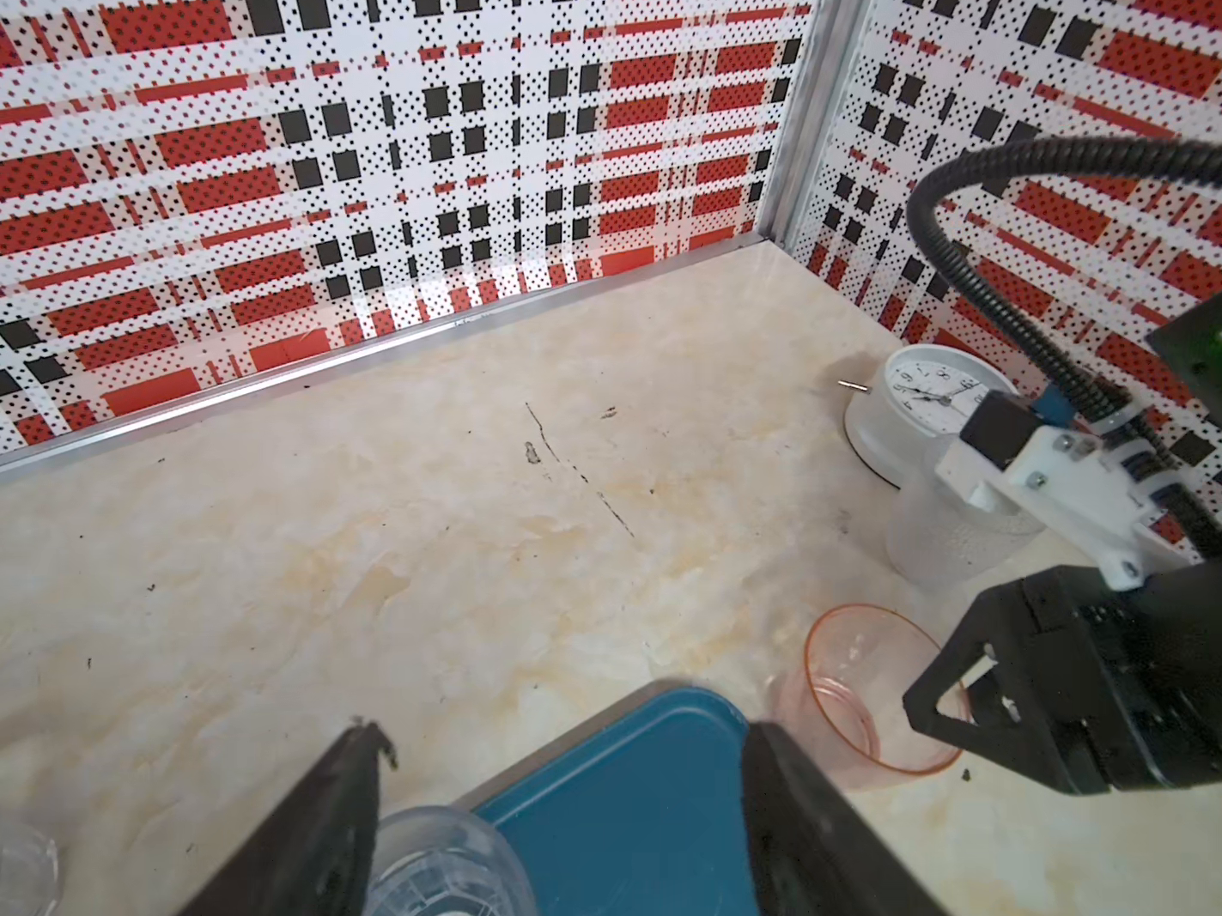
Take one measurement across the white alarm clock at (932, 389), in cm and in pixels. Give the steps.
Actual size: about 12.2 cm
Endpoints: (857, 452), (974, 356)
Size in pixels = sqrt((974 - 857)^2 + (452 - 356)^2) = 151 px
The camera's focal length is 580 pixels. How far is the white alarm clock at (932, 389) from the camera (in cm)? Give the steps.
Depth = focal length * actual size / size in pixels = 580 * 12.2 / 151 = 46.9 cm
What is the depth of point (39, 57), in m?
0.34
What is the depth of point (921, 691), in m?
0.26
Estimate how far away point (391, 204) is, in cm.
50.5
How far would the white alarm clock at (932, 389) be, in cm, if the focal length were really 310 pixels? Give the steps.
Depth = focal length * actual size / size in pixels = 310 * 12.2 / 151 = 25.0 cm
